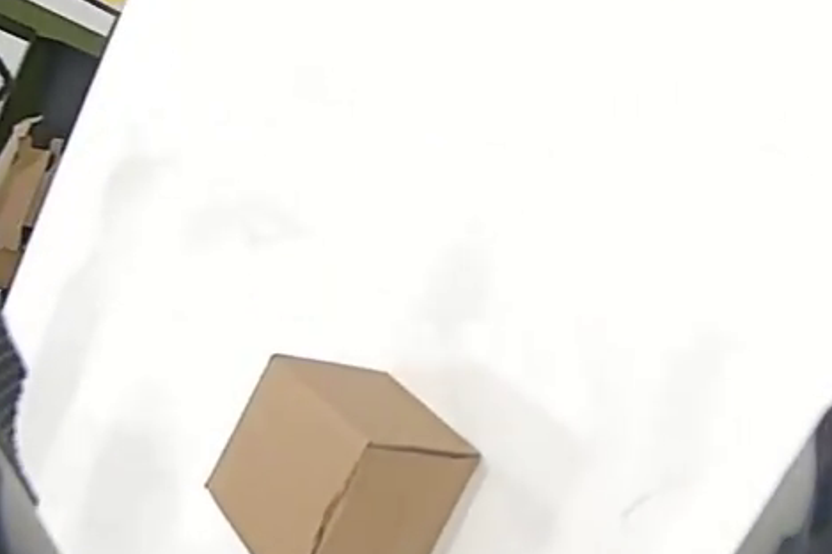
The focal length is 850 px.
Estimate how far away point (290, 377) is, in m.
0.404
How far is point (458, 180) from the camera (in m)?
0.480
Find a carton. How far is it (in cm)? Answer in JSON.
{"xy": [345, 480], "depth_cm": 36.4}
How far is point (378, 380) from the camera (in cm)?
45.1
